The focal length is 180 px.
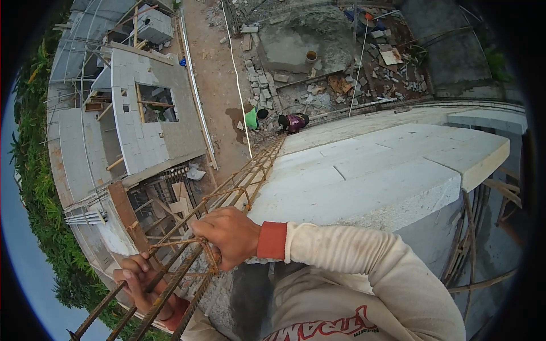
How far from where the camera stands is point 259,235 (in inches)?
11.38

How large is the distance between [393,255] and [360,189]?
0.708 feet

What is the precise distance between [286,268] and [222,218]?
0.410 meters

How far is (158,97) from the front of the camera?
508.2 centimetres

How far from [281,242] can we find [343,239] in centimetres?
10.6

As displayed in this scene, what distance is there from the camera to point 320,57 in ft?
14.379

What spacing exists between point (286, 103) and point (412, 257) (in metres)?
5.333

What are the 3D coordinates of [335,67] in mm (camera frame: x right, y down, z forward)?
(2037, -3218, 4202)

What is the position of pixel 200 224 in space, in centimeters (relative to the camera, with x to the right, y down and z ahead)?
(-10.4, 7.7, 25.1)

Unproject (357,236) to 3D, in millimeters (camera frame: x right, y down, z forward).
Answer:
(153, 104, 257)

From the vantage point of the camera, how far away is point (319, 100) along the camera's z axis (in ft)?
15.698

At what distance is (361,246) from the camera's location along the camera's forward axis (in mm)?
244

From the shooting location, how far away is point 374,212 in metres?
0.293

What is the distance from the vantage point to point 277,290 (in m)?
0.504

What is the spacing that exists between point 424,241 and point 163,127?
5.557 meters

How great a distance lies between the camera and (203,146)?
17.304 feet

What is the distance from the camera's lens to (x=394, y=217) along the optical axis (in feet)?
0.949
